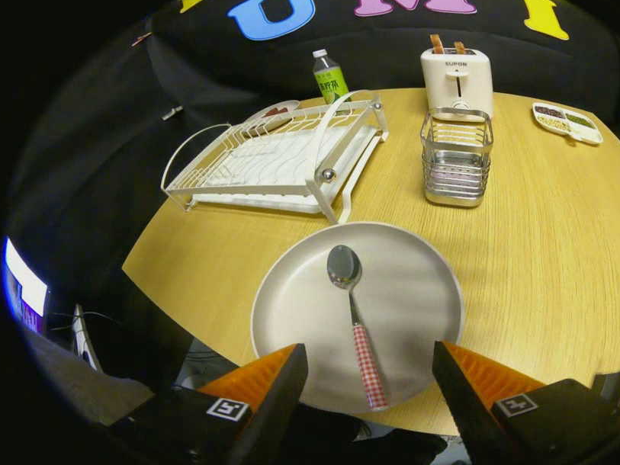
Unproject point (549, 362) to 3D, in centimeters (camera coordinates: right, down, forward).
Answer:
(18.1, 12.0, 10.0)

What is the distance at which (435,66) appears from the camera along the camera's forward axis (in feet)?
0.921

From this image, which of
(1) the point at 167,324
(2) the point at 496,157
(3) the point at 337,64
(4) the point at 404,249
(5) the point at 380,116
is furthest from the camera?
(1) the point at 167,324

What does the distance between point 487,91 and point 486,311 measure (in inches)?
15.57

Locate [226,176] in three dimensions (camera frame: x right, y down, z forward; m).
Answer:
(-0.192, -0.143, 0.531)

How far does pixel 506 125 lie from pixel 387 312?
427 millimetres

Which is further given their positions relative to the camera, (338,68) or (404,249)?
(338,68)

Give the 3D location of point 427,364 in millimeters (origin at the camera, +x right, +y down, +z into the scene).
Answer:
(87, 121, 155)

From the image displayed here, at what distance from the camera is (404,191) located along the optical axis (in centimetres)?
29.4

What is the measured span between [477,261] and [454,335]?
89mm

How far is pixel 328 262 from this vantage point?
0.817 feet

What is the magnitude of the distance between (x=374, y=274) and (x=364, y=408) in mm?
146

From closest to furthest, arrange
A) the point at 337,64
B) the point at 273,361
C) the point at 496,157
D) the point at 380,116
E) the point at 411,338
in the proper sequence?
the point at 273,361, the point at 411,338, the point at 496,157, the point at 380,116, the point at 337,64

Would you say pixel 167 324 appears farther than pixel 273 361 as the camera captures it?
Yes

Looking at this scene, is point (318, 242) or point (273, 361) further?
point (318, 242)

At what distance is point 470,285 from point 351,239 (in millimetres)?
136

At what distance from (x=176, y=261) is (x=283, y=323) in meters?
0.303

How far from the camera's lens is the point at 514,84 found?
16.04 inches

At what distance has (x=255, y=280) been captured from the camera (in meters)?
0.307

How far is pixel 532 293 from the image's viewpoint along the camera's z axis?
0.479 feet

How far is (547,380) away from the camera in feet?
0.295

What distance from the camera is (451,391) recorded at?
82mm

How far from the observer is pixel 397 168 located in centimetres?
33.0
